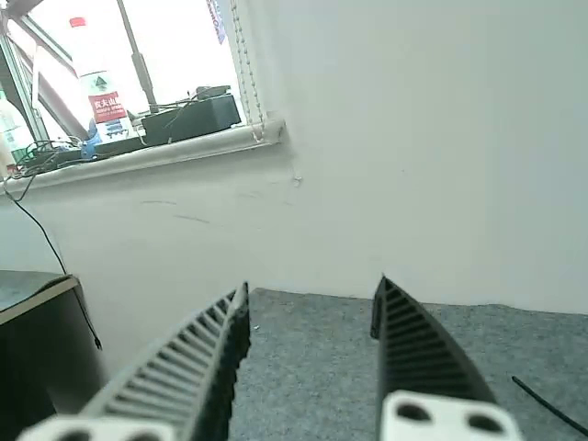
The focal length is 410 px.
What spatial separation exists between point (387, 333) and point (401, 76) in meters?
0.45

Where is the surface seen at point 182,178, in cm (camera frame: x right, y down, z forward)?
(-19.3, -7.6, 72.9)

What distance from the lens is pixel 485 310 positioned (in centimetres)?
51.7

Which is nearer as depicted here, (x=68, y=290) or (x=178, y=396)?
(x=178, y=396)

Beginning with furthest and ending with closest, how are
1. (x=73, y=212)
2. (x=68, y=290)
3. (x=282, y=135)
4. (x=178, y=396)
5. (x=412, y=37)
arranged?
(x=68, y=290) → (x=73, y=212) → (x=282, y=135) → (x=412, y=37) → (x=178, y=396)

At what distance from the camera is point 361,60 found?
1.664ft

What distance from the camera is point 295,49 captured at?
0.55 m

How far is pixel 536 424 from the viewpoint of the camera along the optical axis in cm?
34.6

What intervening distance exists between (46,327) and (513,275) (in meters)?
1.11

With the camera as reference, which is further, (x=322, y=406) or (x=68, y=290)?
(x=68, y=290)

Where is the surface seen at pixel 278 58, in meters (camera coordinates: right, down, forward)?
(-0.018, -0.223, 0.565)

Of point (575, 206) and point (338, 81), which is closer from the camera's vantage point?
point (575, 206)

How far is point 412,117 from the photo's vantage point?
49.6cm

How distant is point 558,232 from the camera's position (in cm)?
45.1

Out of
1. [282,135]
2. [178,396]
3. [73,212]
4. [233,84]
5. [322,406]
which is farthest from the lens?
[73,212]

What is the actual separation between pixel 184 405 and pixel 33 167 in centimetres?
108.2

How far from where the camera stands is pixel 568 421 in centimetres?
33.9

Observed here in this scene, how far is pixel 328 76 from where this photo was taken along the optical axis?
53.6 cm

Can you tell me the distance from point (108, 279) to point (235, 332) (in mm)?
947

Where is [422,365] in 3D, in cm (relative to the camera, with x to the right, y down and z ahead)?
(2.8, 3.1, 9.1)

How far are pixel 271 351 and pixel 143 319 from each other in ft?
1.65

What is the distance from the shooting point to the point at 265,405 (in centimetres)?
43.8

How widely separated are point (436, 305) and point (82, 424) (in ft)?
1.76
